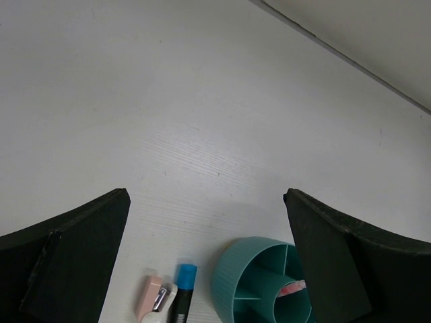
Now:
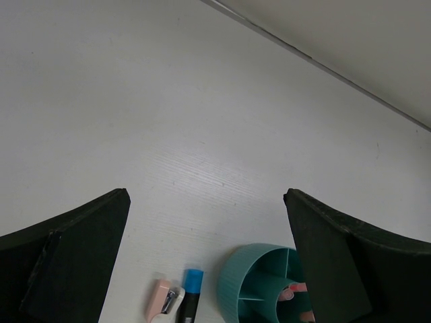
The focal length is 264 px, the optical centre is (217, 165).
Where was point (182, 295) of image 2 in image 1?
[174, 292]
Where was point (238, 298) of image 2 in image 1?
[234, 297]
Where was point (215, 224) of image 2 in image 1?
[209, 216]
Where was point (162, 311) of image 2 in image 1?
[153, 309]
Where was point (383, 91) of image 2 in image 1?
[389, 73]
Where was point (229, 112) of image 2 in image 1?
[226, 95]
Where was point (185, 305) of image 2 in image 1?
[178, 302]
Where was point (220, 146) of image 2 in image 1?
[216, 132]
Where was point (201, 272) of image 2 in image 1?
[195, 267]
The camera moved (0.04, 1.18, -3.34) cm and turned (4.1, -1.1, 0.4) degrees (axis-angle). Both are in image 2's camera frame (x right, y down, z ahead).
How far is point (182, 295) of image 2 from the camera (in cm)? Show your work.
Same point in image 1: (174, 292)
Lens distortion: small
Without the rotation = (174, 292) rotated by (-4.1, 1.1, -0.4) degrees = (179, 316)
Parallax in y = 316 - 295 = 21 px
Pixels from centre = 316 - 165 = 151 px
Depth = (focal length * move down - pixels from centre * move ahead) / parallax = (264 * 1.18 - 151 * (-3.34)) / 21 = (311.52 - (-504.34)) / 21 = 815.86 / 21 = 38.9 cm
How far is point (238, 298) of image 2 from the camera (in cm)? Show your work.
Same point in image 1: (234, 297)
Lens distortion: small
Without the rotation = (234, 297) rotated by (-4.1, 1.1, -0.4) degrees = (241, 322)
Parallax in y = 322 - 298 = 24 px
Pixels from centre = 322 - 165 = 157 px
Depth = (focal length * move down - pixels from centre * move ahead) / parallax = (264 * 1.18 - 157 * (-3.34)) / 24 = (311.52 - (-524.38)) / 24 = 835.9 / 24 = 34.8 cm
